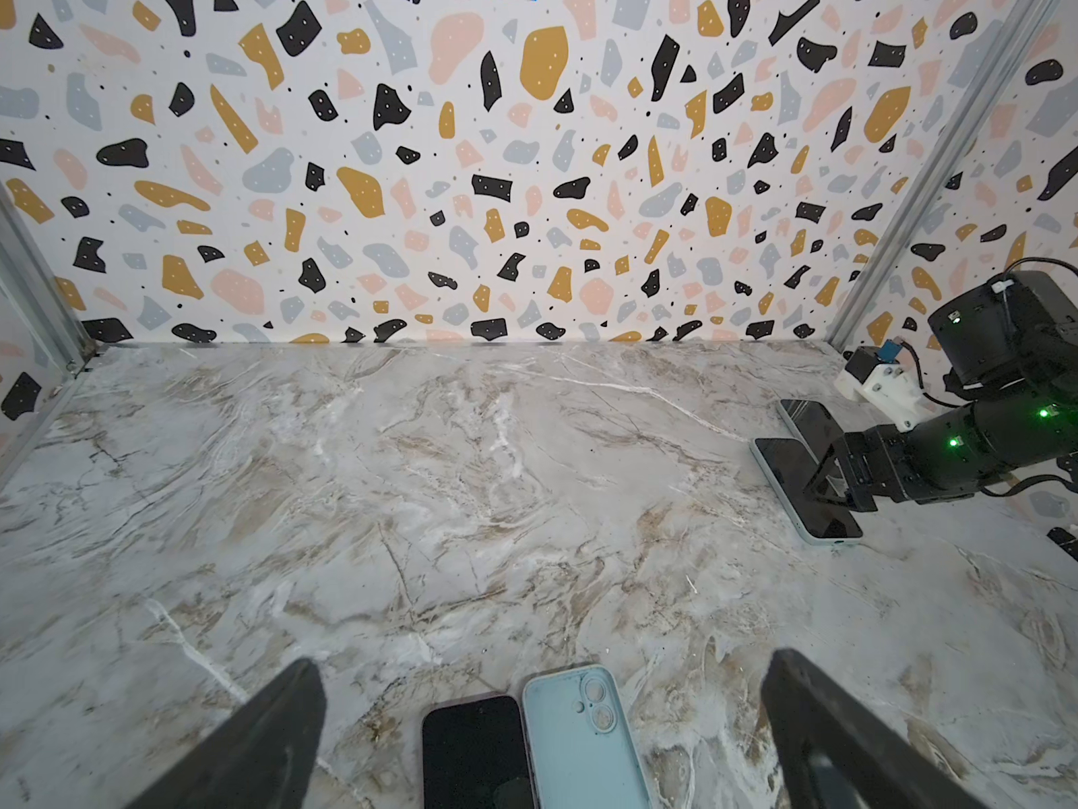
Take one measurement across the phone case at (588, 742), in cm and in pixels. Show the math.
True size ≈ 7.5 cm
Edges: (530, 755), (629, 734)
Size in pixels = √((629 − 530)² + (755 − 734)²) = 101 px
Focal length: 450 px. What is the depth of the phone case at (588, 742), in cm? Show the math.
Depth = focal length × true size ÷ size in pixels = 450 × 7.5 ÷ 101 = 33.4 cm
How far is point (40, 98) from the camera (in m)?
0.439
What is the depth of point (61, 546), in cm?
38.3
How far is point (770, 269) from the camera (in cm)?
76.3
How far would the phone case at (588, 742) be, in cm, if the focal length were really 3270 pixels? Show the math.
Depth = focal length × true size ÷ size in pixels = 3270 × 7.5 ÷ 101 = 242.8 cm
